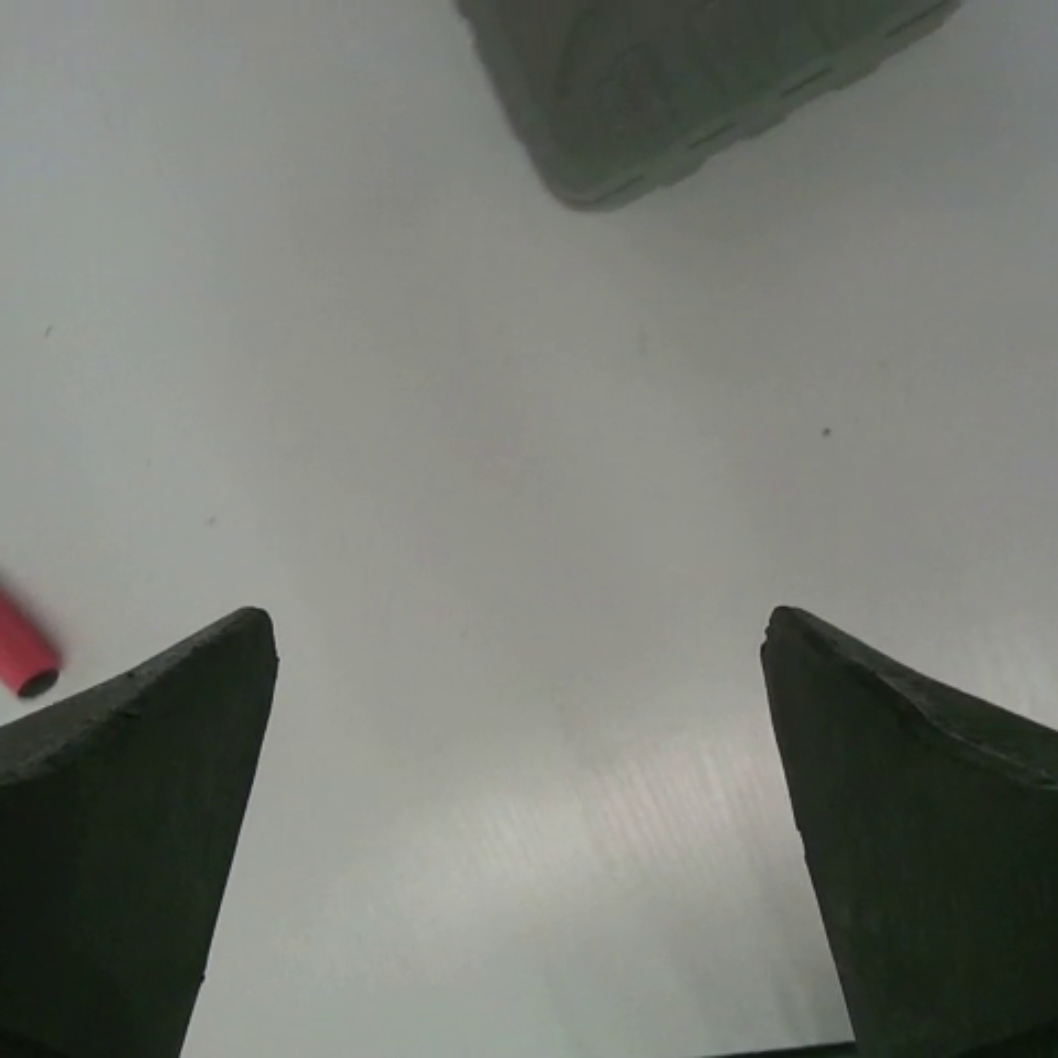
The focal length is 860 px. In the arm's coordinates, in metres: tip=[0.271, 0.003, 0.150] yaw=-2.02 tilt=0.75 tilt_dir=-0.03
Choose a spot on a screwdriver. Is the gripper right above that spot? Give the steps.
Screwdriver: at (14, 649)
Spot straight below the gripper: (671, 488)
Gap right in the picture ≈ -0.284 m
Gap up in the picture ≈ -0.088 m
Picture right, in the arm's axes = (cos(yaw), sin(yaw)) = (cos(-2.02), sin(-2.02)) = (-0.434, -0.901)
Picture up, in the arm's axes = (-sin(yaw), cos(yaw)) = (0.901, -0.434)
Move = gap right × picture right + gap up × picture up = -0.284 × (-0.434, -0.901) + (-0.088) × (0.901, -0.434) = (0.044, 0.294) m
Goal = tip + move = (0.271, 0.003) + (0.044, 0.294) = (0.315, 0.297) m
Distance to move = √(0.044² + 0.294²) = 0.297 m
Lined up (within 0.02 m)? 0.297 ≥ 0.02, so no
